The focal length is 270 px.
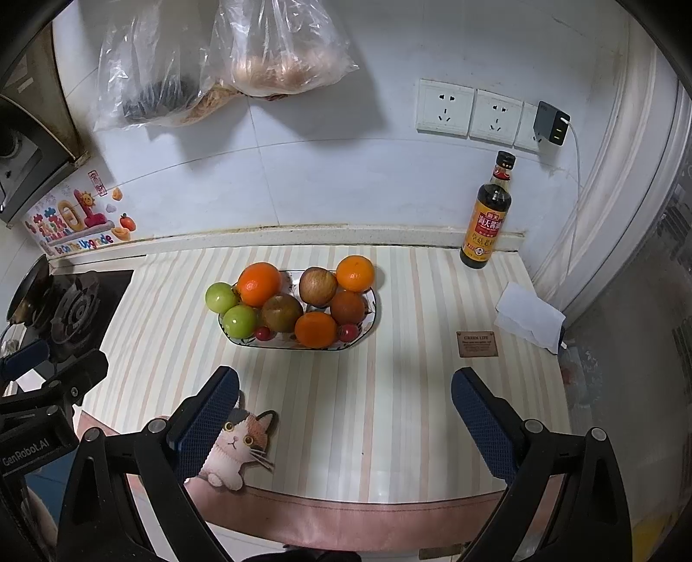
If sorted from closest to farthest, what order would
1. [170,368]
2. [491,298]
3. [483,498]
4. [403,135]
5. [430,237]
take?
[483,498], [403,135], [170,368], [491,298], [430,237]

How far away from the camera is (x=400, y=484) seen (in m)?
0.284

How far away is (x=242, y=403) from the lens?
36.2 cm

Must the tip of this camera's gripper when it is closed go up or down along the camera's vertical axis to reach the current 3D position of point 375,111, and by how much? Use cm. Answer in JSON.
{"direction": "up", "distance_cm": 30.8}

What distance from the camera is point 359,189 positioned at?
0.451 meters

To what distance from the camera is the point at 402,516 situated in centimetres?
25.5

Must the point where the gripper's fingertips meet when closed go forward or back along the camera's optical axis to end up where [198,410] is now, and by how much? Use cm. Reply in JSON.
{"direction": "back", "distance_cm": 5.3}

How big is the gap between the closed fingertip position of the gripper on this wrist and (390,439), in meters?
0.260

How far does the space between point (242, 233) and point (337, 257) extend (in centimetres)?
21.3

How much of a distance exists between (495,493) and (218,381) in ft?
1.292

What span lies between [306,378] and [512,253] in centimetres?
50.1

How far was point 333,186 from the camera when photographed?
44.9 cm

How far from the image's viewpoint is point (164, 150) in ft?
1.200

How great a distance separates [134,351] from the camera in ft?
1.362

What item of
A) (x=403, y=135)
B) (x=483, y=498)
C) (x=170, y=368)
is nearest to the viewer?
(x=483, y=498)

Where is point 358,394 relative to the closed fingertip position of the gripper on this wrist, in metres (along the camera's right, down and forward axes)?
(0.019, 0.107, 0.237)

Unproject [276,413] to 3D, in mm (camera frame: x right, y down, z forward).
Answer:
(-100, 173, 353)

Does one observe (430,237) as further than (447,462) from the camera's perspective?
Yes

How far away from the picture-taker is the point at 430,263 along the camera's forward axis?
0.505 meters

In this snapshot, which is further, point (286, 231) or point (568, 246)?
point (286, 231)

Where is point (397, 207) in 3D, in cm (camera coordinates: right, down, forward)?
(9.8, -16.3, 47.8)

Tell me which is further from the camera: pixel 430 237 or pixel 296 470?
pixel 430 237

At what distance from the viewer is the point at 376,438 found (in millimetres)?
327

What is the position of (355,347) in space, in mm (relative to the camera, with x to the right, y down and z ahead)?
(16, 82, 411)

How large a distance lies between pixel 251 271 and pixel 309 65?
1.037ft

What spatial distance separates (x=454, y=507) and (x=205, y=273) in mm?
621

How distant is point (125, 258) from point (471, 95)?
35.93 inches
